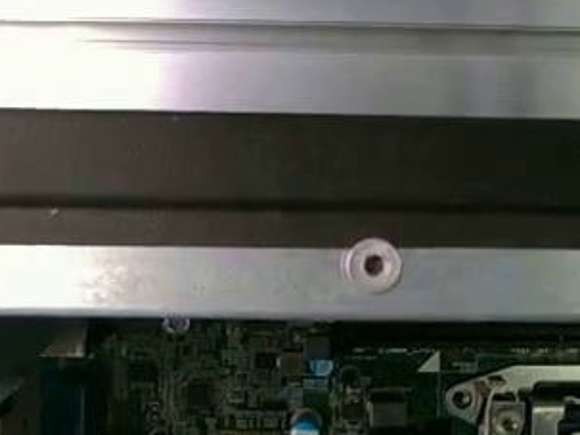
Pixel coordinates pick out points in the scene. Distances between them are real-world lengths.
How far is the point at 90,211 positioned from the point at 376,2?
0.620 ft

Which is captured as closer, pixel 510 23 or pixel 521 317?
pixel 521 317

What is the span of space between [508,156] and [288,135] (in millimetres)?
20

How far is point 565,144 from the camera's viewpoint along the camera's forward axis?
66 mm

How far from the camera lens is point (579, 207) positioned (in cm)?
6.7

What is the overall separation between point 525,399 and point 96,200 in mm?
176

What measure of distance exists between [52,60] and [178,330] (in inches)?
3.78

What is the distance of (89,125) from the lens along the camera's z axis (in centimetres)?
6.9

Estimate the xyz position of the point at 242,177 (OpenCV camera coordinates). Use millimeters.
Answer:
(-4, -4, 69)

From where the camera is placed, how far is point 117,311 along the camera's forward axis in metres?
0.071

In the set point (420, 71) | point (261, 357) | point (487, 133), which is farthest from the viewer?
point (420, 71)

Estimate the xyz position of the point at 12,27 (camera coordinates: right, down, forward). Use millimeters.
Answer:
(-88, -60, 246)

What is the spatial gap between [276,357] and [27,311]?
15.4 cm

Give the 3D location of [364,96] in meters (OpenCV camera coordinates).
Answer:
(0.024, -0.039, 0.243)

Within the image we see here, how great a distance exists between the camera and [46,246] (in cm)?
7.0

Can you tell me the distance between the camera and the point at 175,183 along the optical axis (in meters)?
0.069

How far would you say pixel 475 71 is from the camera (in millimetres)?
241

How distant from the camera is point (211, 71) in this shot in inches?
9.64

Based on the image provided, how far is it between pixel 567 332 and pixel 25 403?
5.77 inches

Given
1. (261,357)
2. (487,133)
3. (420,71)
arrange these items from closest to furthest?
1. (487,133)
2. (261,357)
3. (420,71)

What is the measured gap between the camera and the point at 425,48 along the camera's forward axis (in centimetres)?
24.1

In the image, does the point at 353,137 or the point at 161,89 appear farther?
the point at 161,89
